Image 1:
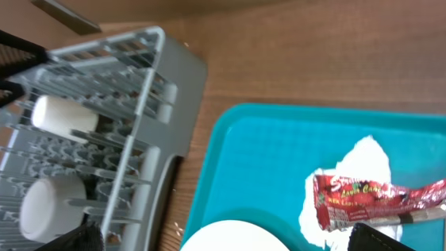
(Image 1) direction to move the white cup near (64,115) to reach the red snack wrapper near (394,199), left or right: right
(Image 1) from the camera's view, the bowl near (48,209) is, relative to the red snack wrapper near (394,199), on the left.
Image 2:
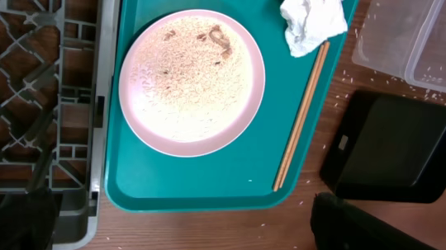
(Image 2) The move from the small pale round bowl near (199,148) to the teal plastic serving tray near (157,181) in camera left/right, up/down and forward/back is 6 centimeters left, 5 centimeters down and 1 centimeter forward.
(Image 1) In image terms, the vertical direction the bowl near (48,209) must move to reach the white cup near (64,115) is up.
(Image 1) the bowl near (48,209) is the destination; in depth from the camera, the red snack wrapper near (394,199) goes farther
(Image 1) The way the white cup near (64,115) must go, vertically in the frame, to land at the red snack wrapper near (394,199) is down.
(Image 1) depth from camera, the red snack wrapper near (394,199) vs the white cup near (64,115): closer
